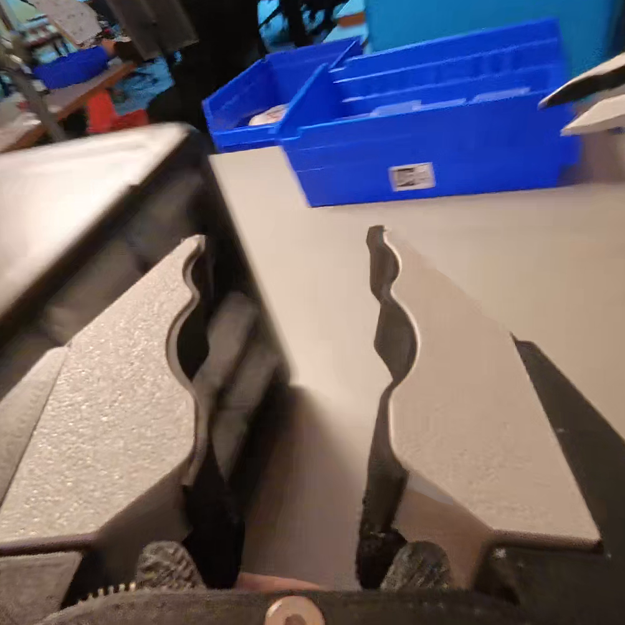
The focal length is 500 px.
How far from the camera would you say the spot at pixel (577,432) is?
Answer: 7.8 cm
What distance is there between the spot at pixel (591,247) and the spot at pixel (397,564)?
Answer: 43.4 cm
Work out which of the spot at pixel (140,405) and the spot at pixel (591,247) is closer to the camera.
Answer: the spot at pixel (140,405)
The spot at pixel (147,34) is how far from the camera?
Answer: 182.5 cm
